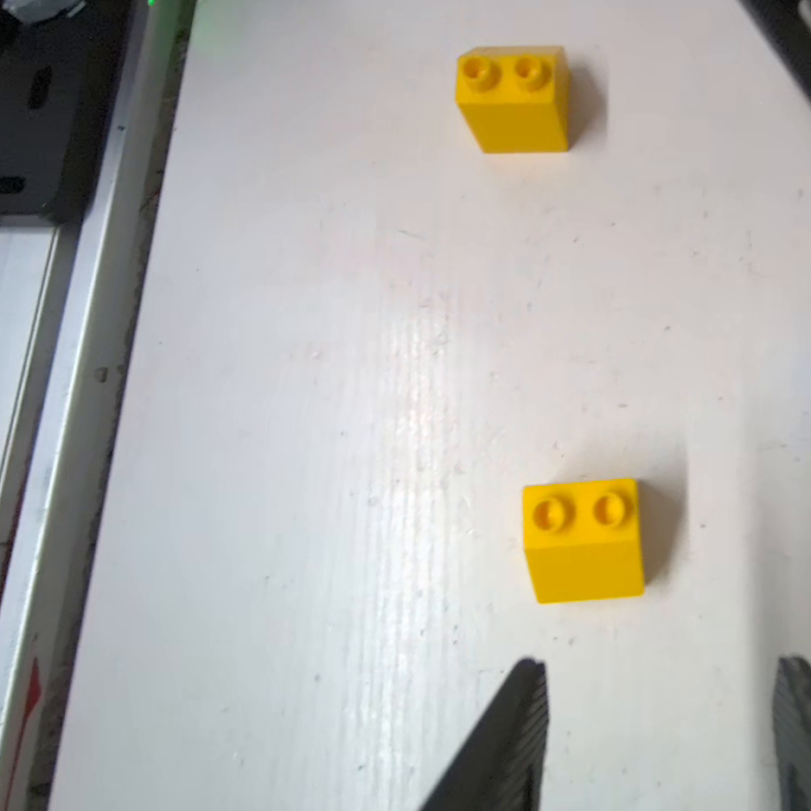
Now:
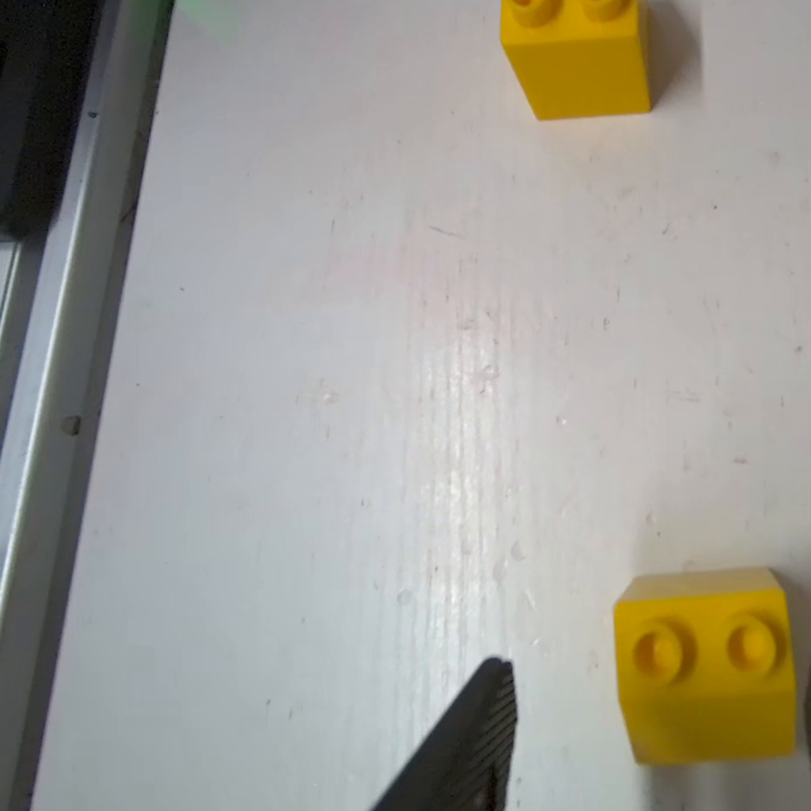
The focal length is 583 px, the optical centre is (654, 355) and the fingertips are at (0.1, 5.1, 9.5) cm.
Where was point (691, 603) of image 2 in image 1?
[573, 486]
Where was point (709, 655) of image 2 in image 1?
[583, 515]
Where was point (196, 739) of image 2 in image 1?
[209, 607]
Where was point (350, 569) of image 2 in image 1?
[332, 481]
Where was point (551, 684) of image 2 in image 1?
[481, 560]
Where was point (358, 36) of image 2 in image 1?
[343, 81]
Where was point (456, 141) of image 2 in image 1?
[419, 166]
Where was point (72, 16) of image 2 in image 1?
[106, 48]
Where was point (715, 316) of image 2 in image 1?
[609, 302]
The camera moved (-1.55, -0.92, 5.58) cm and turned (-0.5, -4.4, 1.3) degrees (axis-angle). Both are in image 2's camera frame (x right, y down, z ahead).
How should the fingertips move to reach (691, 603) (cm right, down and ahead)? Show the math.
In image 1: (573, 486)
Lens distortion: small
With the camera's turn undone = (573, 486) rotated by (0.5, 4.4, -1.3) degrees = (621, 481)
Shift in y = 481 - 603 = -122 px
Pixels from centre = 481 - 355 = 126 px
Depth = (focal length × move down - pixels from centre × move ahead) / shift = (583 × (-0.92) - 126 × 5.58) / (-122) = (-536.36 - 703.08) / (-122) = -1239.44 / (-122) = 10.2 cm
Right of the camera ≈ 0.6 cm
Down from the camera ≈ 4.1 cm
From the fingertips = (right, down, depth) - fingertips = (0.6, 4.1, 10.2) - (0.1, 5.1, 9.5) = (0.5, -1.0, 0.7) cm
Between the fingers? maybe
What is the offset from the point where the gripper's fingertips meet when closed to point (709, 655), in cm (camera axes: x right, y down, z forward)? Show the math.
In image 1: (583, 515)
Lens distortion: small
With the camera's turn undone = (583, 515) rotated by (0.5, 4.4, -1.3) degrees = (632, 510)
Shift in y = 510 - 655 = -145 px
Pixels from centre = 510 - 355 = 155 px
Depth = (focal length × move down - pixels from centre × move ahead) / shift = (583 × (-0.92) - 155 × 5.58) / (-145) = (-536.36 - 864.9) / (-145) = -1401.26 / (-145) = 9.7 cm
Right of the camera ≈ 0.9 cm
Down from the camera ≈ 4.6 cm
From the fingertips = (right, down, depth) - fingertips = (0.9, 4.6, 9.7) - (0.1, 5.1, 9.5) = (0.8, -0.5, 0.2) cm
Between the fingers? yes
